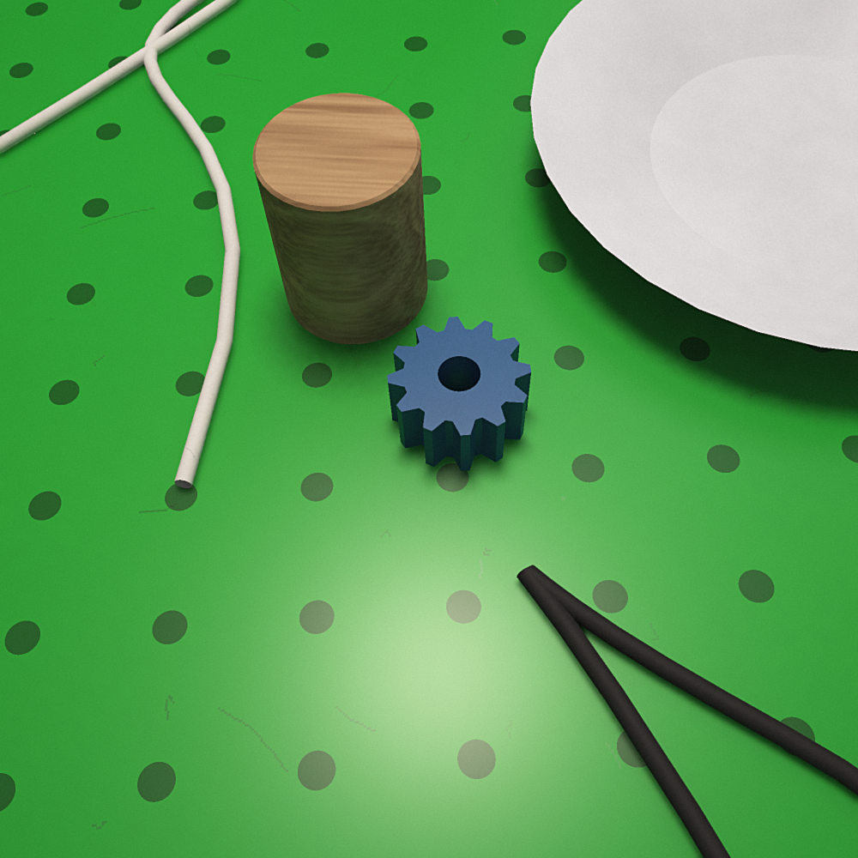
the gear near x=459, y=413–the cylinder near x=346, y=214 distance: 5 centimeters
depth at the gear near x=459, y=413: 22 centimeters
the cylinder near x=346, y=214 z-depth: 21 centimeters
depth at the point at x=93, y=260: 27 centimeters
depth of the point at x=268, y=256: 27 centimeters
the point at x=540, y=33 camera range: 32 centimeters
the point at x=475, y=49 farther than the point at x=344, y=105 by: 9 centimeters
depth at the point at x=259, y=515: 23 centimeters
